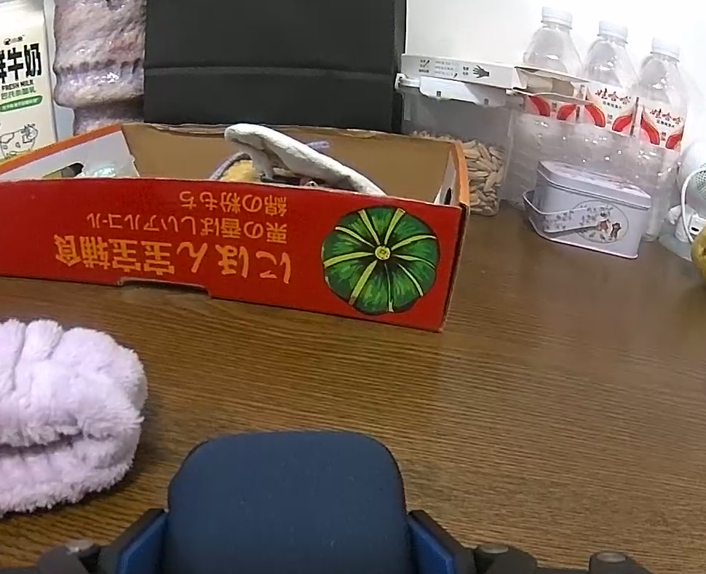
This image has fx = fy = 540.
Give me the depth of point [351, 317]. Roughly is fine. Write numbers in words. Twenty-nine centimetres.
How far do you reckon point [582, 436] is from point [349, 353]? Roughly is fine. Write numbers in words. Twelve centimetres.
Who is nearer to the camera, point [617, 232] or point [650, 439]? Point [650, 439].
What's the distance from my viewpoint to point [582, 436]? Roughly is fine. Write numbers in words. Twenty-two centimetres.
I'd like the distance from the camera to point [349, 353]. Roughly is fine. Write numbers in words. Twenty-six centimetres.
